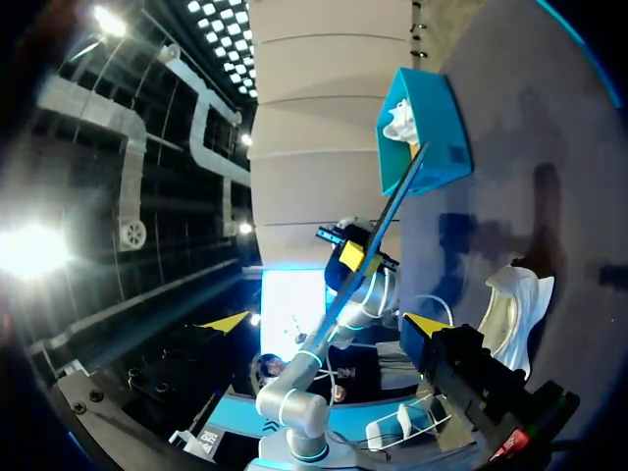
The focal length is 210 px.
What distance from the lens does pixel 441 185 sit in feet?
1.78

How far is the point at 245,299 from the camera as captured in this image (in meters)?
5.75

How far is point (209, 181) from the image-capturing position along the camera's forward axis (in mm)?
4690

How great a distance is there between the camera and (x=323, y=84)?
5.814 ft

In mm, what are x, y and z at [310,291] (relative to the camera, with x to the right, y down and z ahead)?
(-174, 497, 1986)

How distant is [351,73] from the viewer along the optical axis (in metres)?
1.66

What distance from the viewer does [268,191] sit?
1926mm

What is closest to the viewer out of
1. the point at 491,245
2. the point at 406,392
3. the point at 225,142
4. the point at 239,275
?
the point at 491,245

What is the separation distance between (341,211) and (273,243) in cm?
77.9

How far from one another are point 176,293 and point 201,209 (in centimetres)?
218.0

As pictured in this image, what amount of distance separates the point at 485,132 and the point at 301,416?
30.77 inches

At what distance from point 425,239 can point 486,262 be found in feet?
1.12

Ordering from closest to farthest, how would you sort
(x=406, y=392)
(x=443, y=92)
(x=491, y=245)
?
(x=491, y=245) < (x=443, y=92) < (x=406, y=392)

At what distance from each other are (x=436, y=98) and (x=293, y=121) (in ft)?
5.96

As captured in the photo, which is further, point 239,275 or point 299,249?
point 239,275

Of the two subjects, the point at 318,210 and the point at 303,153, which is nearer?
the point at 303,153

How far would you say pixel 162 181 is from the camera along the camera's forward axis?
304.3 cm

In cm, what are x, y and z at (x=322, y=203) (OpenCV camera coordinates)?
(-5.6, -36.1, 195.5)

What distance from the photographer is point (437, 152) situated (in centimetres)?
37.6

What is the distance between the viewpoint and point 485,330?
0.24m

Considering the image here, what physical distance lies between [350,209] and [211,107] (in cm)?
489.9

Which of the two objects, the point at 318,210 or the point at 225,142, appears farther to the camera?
the point at 225,142

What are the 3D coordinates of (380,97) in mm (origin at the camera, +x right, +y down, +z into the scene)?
(588, -1628, 1876)
